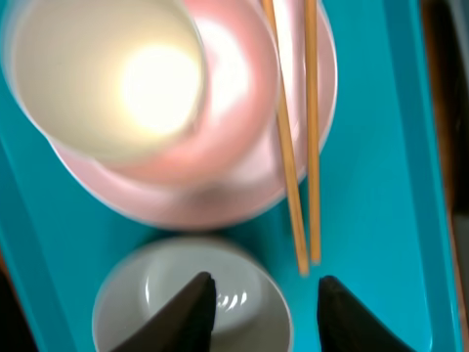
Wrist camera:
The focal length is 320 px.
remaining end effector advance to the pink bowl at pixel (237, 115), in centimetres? 13.8
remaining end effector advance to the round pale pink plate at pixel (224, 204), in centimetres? 11.2
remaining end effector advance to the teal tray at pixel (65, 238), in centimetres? 11.3
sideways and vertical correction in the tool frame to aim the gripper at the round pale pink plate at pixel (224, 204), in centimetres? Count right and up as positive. -2.8, -3.8
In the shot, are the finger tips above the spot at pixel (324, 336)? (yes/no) Yes
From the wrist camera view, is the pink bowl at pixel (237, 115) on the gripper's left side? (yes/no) Yes
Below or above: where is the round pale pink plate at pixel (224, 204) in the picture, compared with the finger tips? Above
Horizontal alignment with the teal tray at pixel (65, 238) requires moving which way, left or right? left
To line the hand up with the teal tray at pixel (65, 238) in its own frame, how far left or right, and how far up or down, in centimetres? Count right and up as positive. -14.5, -6.7
